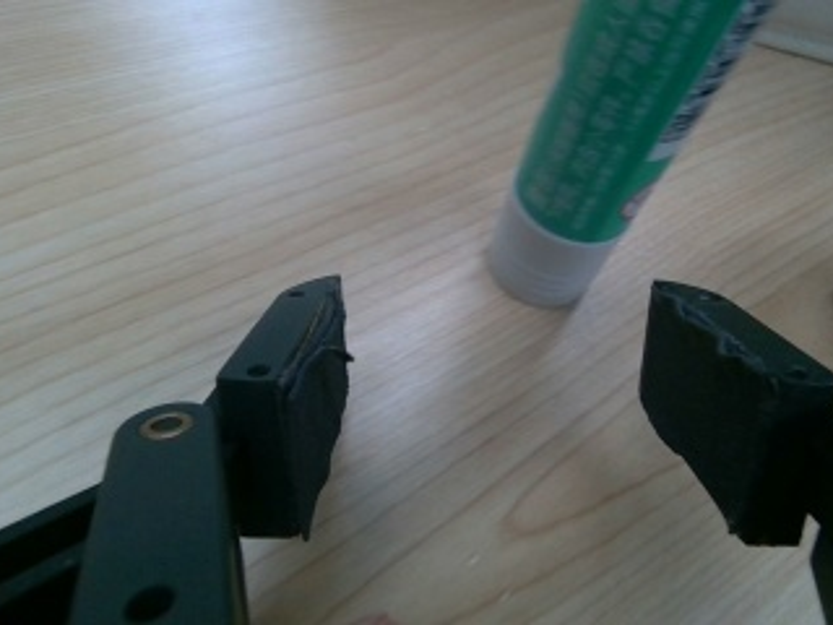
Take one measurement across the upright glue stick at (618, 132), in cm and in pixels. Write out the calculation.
Real size ~ 2.3 cm
Edges: (553, 89), (668, 165)
Apparent size = sqrt((668 - 553)**2 + (165 - 89)**2) = 138 px
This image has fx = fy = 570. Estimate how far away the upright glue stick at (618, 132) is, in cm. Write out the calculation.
Depth = focal length * real size / apparent size = 570 * 2.3 / 138 = 9.5 cm
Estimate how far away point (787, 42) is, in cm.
19.2
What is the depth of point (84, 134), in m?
0.14
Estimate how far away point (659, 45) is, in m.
0.08
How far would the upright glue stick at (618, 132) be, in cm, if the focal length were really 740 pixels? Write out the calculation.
Depth = focal length * real size / apparent size = 740 * 2.3 / 138 = 12.3 cm
